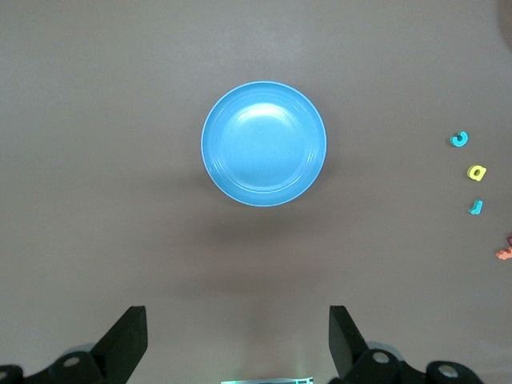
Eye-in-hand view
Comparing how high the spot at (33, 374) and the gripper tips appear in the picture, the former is lower.
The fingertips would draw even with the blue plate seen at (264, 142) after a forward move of 35.2 cm.
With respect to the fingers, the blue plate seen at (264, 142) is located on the right.
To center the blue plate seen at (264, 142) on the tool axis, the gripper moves 1.9 cm to the right and 11.9 cm up.
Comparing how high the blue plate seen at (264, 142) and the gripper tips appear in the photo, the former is higher.
